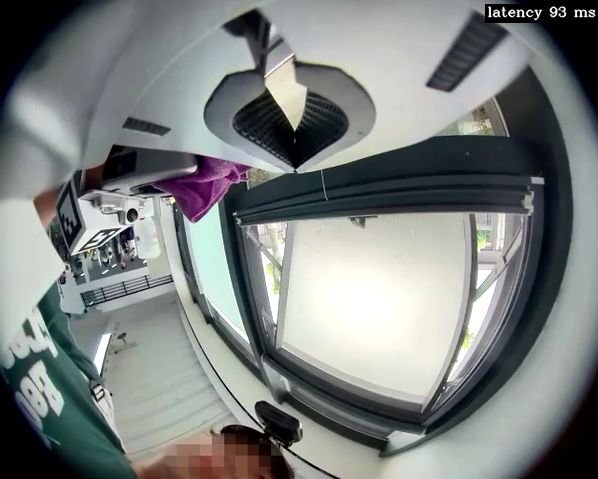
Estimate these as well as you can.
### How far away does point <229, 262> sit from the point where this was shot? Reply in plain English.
Depth: 0.589 meters.

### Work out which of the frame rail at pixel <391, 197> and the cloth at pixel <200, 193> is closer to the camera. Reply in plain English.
The cloth is the nearer one.

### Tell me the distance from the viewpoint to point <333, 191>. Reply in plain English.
0.282 meters, roughly.

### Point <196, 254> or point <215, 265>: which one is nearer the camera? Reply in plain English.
It's point <215, 265>.

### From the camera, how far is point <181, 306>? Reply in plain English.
Roughly 2.539 meters.

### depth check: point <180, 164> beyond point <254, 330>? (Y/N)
N

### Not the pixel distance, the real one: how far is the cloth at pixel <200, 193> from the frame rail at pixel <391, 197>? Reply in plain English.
Straight line: 0.274 meters.

